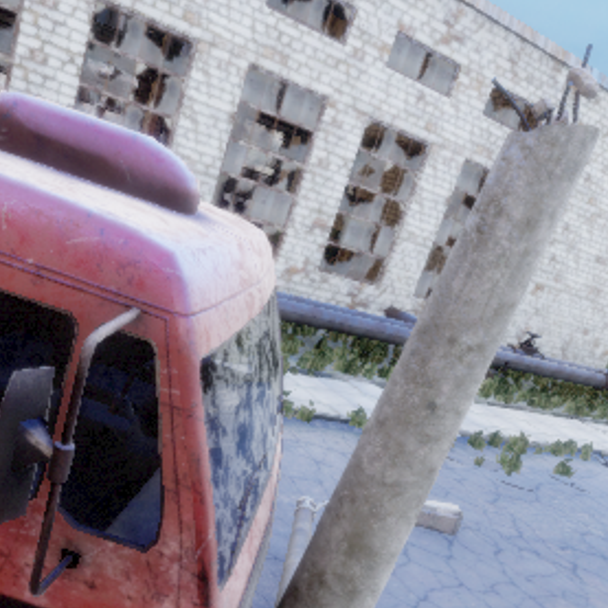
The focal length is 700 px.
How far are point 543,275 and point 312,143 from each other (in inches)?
496

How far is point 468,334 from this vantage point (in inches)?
136

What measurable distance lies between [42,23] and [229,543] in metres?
18.6

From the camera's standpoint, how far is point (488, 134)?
26.8 m

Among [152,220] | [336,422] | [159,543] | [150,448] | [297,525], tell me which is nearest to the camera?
[159,543]

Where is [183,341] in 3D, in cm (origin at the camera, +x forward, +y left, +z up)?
(237, 41, -14)

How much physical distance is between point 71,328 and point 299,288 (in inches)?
793

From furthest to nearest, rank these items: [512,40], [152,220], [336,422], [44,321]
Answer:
1. [512,40]
2. [336,422]
3. [44,321]
4. [152,220]

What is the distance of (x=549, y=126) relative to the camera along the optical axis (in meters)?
3.41

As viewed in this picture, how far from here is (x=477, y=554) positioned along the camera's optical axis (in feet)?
33.0

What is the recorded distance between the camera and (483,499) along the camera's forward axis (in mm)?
12603

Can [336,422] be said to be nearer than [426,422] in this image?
No

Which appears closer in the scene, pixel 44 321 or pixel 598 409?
pixel 44 321

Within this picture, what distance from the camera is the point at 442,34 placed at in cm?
2468

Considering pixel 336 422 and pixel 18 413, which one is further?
pixel 336 422

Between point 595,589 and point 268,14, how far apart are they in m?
17.6

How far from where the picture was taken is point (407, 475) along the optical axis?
3.52 m

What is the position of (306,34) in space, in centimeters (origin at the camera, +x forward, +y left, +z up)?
(2230, 0, 758)

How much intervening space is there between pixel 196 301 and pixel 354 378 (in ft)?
52.7

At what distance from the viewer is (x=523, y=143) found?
3.46 meters

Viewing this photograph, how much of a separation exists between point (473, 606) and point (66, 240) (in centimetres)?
781

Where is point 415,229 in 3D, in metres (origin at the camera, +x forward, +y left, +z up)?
(26.45, -3.98, 2.44)

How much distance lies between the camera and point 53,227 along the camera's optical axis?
2393 mm
